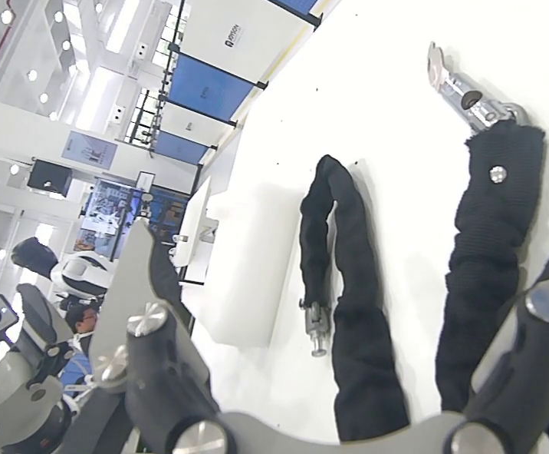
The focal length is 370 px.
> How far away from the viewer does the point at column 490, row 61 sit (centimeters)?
Maybe 17.6 centimeters.
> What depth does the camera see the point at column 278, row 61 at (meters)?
It's about 3.975 meters away.
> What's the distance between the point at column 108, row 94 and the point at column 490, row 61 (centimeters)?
They're about 672.7 centimeters apart.
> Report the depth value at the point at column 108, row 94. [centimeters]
The depth is 603.8 centimeters.
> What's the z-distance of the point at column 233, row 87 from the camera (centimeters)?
Estimated at 466.4 centimeters.
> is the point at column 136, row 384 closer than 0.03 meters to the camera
No
